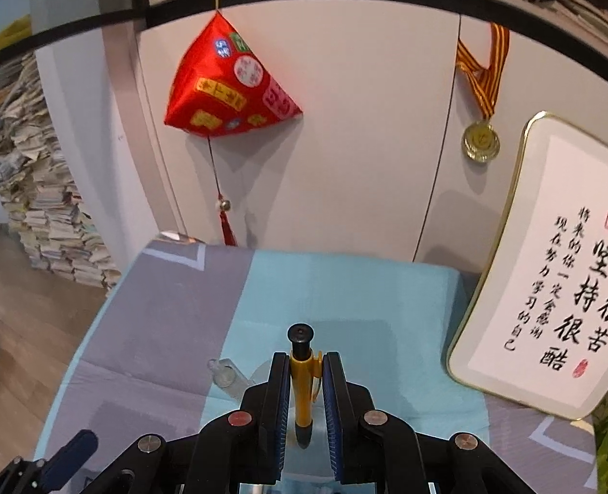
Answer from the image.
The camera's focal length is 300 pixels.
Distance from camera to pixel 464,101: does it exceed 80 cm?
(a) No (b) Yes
a

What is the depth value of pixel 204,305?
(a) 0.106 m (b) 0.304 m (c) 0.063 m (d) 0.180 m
b

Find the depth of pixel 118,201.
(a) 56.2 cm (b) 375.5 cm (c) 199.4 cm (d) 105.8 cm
a

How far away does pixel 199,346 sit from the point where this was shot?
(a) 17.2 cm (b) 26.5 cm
b

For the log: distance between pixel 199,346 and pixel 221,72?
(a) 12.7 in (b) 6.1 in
a

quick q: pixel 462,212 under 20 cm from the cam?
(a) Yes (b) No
b

